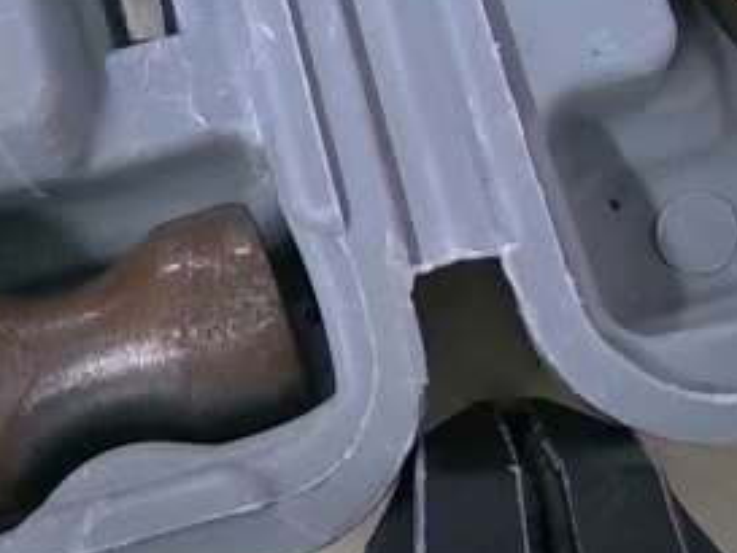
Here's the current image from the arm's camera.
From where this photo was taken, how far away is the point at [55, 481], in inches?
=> 3.4
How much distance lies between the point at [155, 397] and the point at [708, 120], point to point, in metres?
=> 0.057
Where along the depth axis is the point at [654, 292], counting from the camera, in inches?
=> 3.9
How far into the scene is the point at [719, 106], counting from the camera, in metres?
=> 0.100
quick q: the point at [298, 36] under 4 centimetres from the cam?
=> No
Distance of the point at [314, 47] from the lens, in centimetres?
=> 9.1
